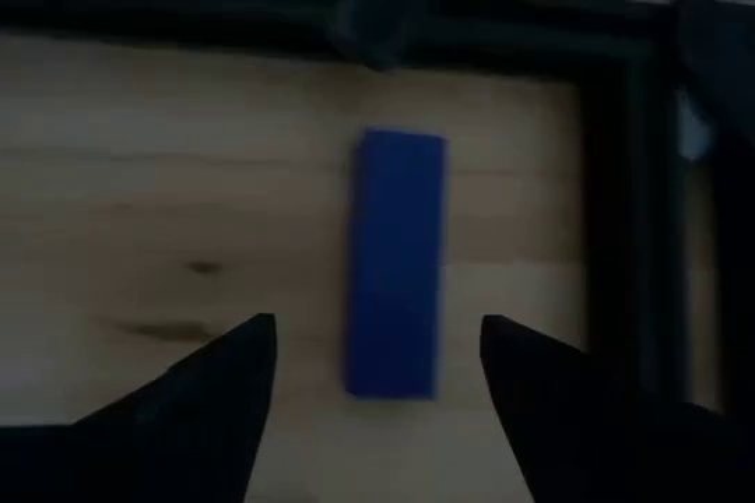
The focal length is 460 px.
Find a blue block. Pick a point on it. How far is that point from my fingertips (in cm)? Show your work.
Where the fingertips would meet: at (382, 330), depth ≈ 10.9 cm
Blue block: at (400, 162), depth ≈ 12.8 cm
Forward = object depth − fingertip depth = 12.8 − 10.9 = 1.9 cm
Right of the fingertips ≈ 0.7 cm
Down from the fingertips ≈ -4.4 cm
Straight-line distance = √(forward² + right² + down²) = √(1.9² + 0.7² + (-4.4)²) = 4.8 cm
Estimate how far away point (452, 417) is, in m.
0.141
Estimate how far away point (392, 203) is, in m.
0.126
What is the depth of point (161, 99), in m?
0.130
